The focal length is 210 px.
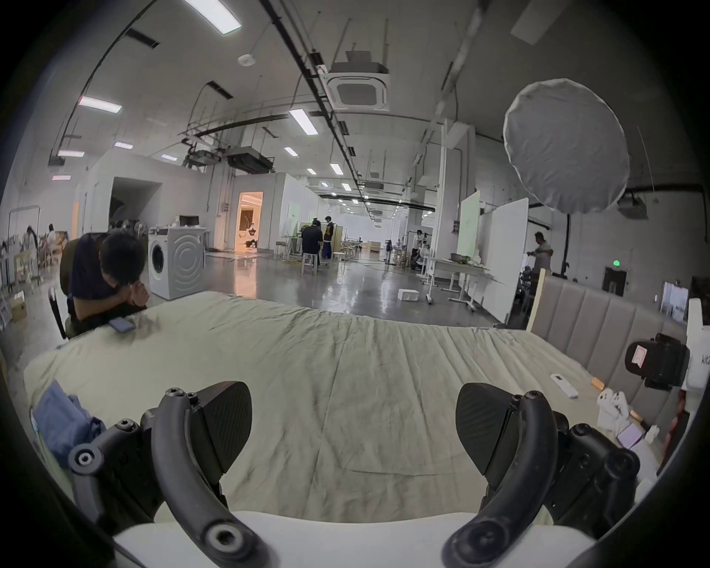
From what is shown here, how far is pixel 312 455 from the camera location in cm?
27.8

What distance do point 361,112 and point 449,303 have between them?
19.824 ft

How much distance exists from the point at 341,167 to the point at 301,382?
8.008 meters

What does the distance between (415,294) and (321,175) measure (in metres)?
6.393

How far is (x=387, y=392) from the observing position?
0.482 m

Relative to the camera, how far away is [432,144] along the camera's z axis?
564.8 cm

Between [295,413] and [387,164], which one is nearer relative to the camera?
[295,413]

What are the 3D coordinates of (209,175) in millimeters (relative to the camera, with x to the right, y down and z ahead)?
(-5149, -3892, 5640)

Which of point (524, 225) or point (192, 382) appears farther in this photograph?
point (524, 225)

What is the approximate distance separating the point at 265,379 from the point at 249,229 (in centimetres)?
755.5

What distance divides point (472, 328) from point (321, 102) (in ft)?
14.879

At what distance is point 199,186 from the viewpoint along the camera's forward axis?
5484 mm

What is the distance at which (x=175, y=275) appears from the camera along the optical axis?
180.4cm

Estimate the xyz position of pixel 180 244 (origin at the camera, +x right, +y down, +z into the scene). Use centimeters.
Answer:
(-196.1, -45.7, 180.9)

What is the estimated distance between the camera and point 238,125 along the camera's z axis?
375.5 cm

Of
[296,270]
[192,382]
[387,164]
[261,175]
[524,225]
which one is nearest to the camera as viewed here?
[192,382]

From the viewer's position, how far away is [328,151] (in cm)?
644.5

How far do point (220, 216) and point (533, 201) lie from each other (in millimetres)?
11597

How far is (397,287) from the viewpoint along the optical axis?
431.2cm

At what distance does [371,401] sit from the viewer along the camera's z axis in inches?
17.52

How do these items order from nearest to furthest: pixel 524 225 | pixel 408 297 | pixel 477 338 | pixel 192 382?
pixel 192 382 → pixel 477 338 → pixel 524 225 → pixel 408 297

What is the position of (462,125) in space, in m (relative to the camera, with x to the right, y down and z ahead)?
(2.024, -3.017, 2.895)
